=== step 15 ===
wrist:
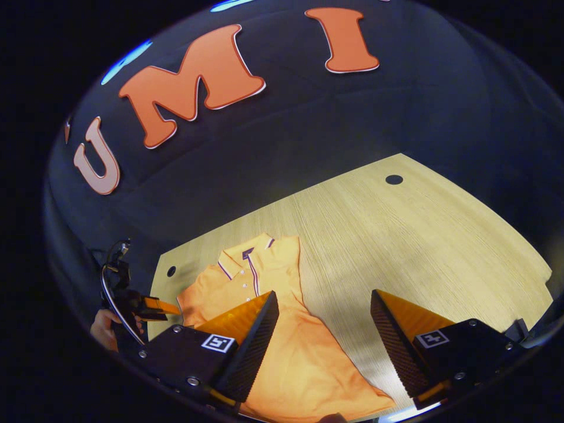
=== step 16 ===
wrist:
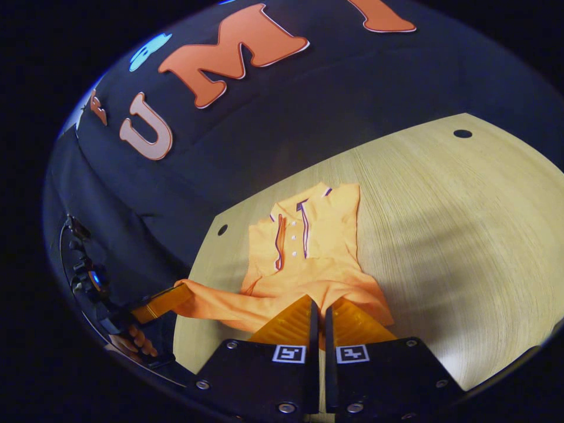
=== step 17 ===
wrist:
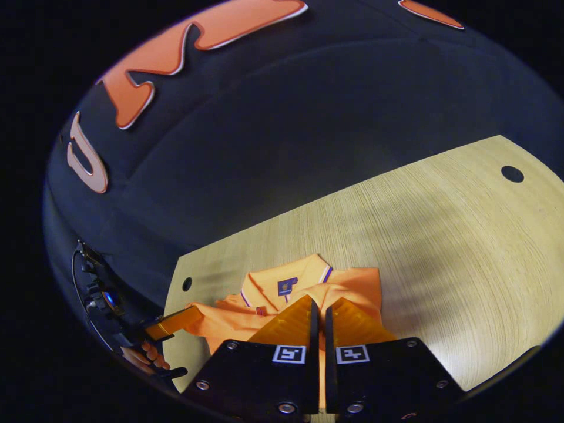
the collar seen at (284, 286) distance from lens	11 inches.
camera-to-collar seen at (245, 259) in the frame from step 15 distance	18 inches.
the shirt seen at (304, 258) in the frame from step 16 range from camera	13 inches.
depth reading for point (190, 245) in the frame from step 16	32 inches.
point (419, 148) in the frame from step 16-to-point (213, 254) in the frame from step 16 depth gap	8 inches.
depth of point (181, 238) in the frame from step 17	20 inches.
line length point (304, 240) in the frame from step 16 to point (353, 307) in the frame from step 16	10 inches.
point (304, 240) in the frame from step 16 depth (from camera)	14 inches.
